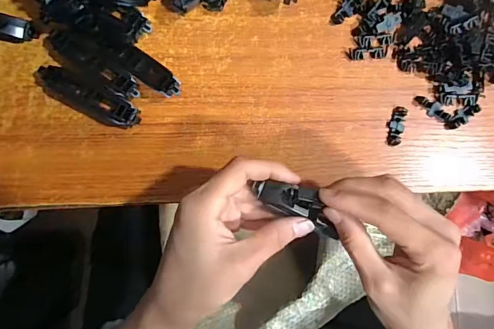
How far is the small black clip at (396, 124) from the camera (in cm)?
34.3
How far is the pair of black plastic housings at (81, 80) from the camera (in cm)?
30.9
